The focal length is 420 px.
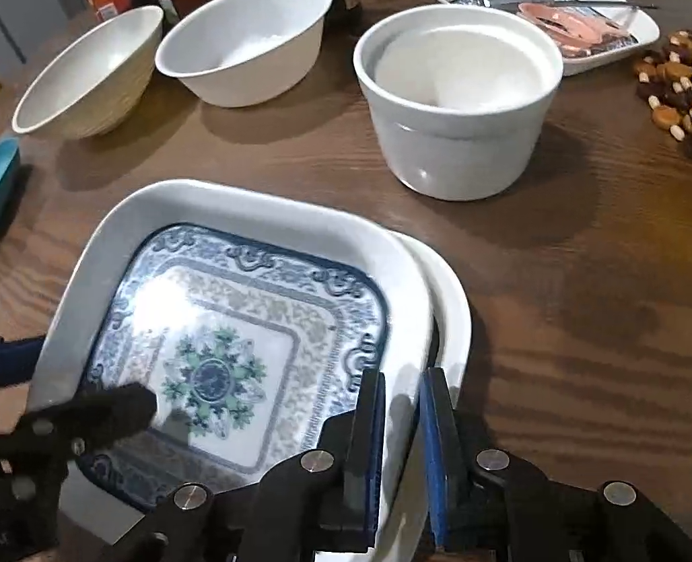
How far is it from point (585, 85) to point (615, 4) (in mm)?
98

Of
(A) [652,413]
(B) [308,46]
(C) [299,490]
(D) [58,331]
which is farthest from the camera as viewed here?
(B) [308,46]

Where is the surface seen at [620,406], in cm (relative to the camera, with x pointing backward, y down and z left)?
(-12.6, 4.9, -10.2)

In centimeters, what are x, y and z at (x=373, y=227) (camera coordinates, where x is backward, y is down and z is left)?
(-14.5, -1.9, -0.9)

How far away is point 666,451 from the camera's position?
0.113 m

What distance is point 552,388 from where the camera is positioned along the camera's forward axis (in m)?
0.136

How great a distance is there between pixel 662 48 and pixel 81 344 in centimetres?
36.7

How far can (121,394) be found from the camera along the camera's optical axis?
11.9 cm

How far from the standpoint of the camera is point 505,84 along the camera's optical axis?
0.158 metres

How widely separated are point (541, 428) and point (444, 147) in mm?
108

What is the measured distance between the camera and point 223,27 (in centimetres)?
24.4

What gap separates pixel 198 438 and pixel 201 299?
0.182 ft

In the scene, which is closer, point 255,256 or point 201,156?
point 255,256

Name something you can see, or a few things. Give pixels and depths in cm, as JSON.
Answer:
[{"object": "round wooden table", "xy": [606, 284], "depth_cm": 14.8}]

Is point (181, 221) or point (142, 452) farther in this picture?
point (181, 221)

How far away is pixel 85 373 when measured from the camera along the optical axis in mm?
153

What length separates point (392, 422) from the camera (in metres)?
0.125

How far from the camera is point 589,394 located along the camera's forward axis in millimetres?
131
